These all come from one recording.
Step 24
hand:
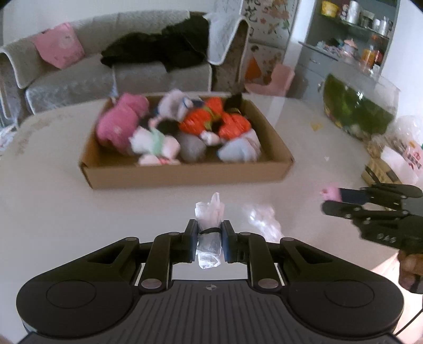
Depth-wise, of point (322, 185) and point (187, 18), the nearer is point (322, 185).
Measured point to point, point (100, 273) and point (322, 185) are 39.8 cm apart.
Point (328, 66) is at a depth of 101.2 cm.
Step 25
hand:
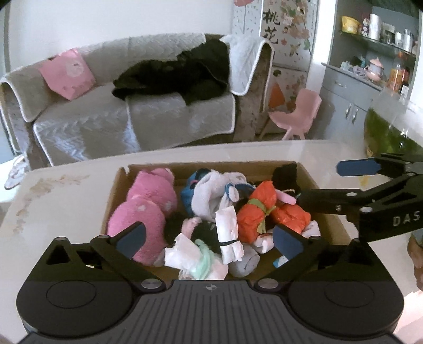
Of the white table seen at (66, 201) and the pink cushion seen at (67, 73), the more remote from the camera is the pink cushion.
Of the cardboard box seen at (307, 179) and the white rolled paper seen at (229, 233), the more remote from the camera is the cardboard box.
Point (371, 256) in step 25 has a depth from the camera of 6.6 cm.
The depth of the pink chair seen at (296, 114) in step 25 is 133.8 cm.
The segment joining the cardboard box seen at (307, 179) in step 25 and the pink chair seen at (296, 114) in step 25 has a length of 122.5 cm.
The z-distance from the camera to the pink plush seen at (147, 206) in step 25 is 23.0 cm.
